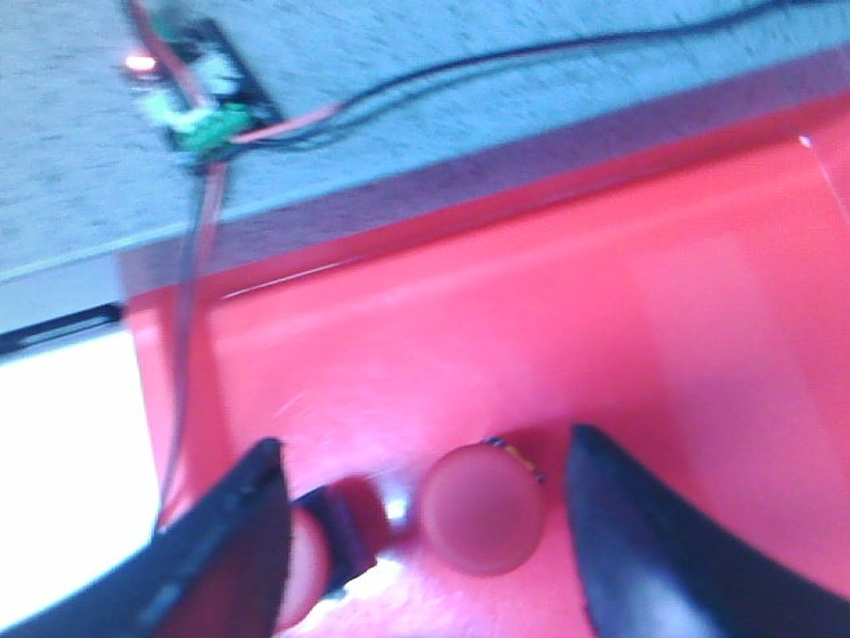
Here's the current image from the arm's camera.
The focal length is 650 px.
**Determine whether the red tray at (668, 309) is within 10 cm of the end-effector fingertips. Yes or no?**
no

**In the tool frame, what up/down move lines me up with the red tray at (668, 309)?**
2.9 cm down

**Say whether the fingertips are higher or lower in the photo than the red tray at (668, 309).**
lower

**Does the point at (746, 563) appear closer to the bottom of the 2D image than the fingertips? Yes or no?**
yes

